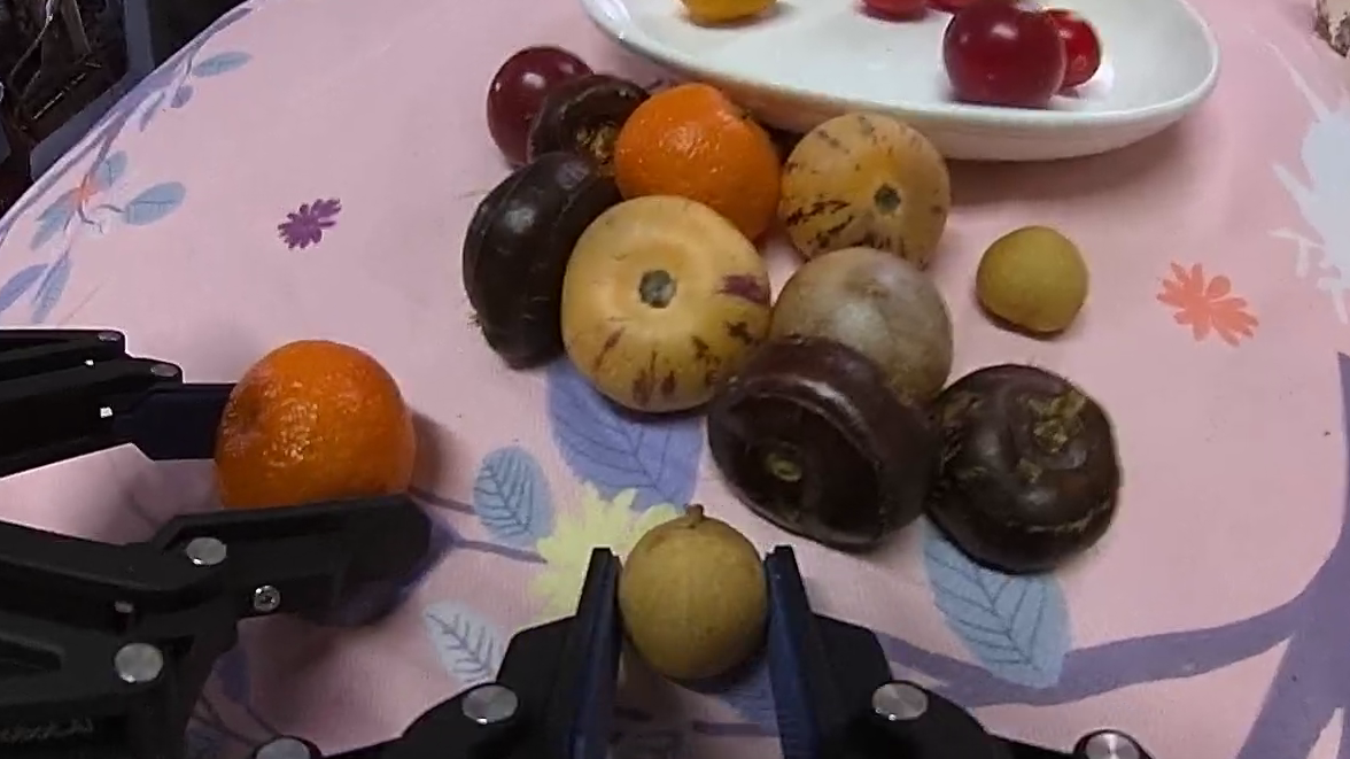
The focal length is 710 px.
**Question:** Would you mind estimating how wide the small tan fruit located at (690, 593) is, in cm? Reply in plain English.
**Answer:** The small tan fruit located at (690, 593): about 2.5 centimetres.

**Question:** Judging from the image, how far is the red fruit located at (1002, 48) from the small tan fruit located at (690, 593), in cm? Reply in plain English.
**Answer:** They're about 18.1 centimetres apart.

**Question:** How far is the white plate from where the picture was taken, in cm? Reply in plain English.
**Answer:** Maybe 23.6 centimetres.

**Question:** Which has the larger distance to the camera, the small tan fruit located at (690, 593) or the red fruit located at (1002, 48)? Reply in plain English.
**Answer:** the red fruit

